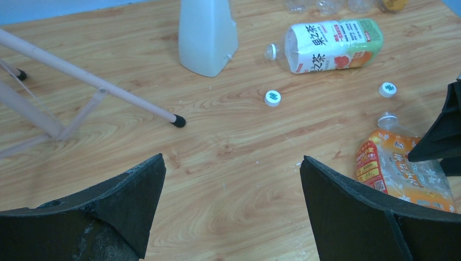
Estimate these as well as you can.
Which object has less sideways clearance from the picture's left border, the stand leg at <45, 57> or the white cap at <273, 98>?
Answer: the stand leg
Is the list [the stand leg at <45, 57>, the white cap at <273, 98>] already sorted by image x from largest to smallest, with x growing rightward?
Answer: no
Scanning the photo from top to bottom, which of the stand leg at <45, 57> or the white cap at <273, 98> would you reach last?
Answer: the white cap
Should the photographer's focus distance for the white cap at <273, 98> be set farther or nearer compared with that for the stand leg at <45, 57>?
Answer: farther
